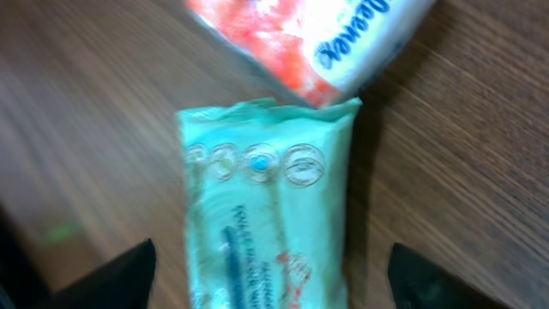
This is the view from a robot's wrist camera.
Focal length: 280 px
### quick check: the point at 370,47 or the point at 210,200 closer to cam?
The point at 370,47 is nearer.

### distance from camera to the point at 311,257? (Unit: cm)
The depth is 10.2 cm.

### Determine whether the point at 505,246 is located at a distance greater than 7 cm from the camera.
Yep.

